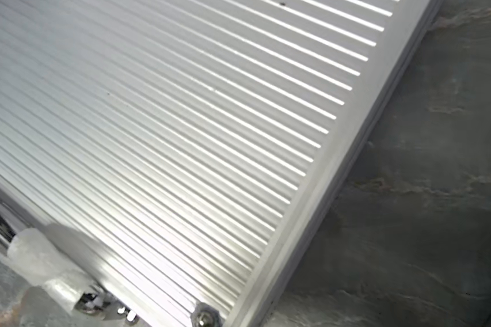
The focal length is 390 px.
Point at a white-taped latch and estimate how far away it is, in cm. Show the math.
Position in the image: (48, 270)
Edge pixels: (12, 238), (82, 301)
Span in the image = √((82 - 12)² + (301 - 238)²) = 94 px
Actual span ≈ 3.5 cm
Depth = focal length × actual span / span in the image = 390 × 3.5 / 94 = 14.5 cm
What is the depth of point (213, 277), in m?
0.135
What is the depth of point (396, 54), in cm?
12.1
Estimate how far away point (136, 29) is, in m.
0.154
